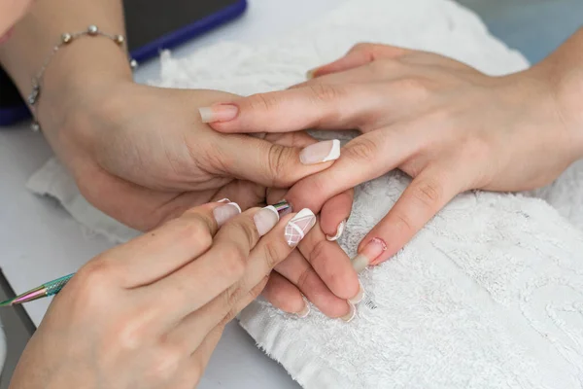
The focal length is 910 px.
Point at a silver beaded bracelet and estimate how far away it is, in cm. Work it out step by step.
Pixel: (55, 49)
Opposite edges: (27, 98), (104, 32)
Size in the image = √((104 - 27)² + (98 - 32)²) = 101 px
Real size ≈ 5.3 cm
Depth = focal length · real size / size in the image = 910 · 5.3 / 101 = 47.8 cm
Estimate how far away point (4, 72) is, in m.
0.51
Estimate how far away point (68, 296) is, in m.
0.32
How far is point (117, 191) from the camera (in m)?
0.45
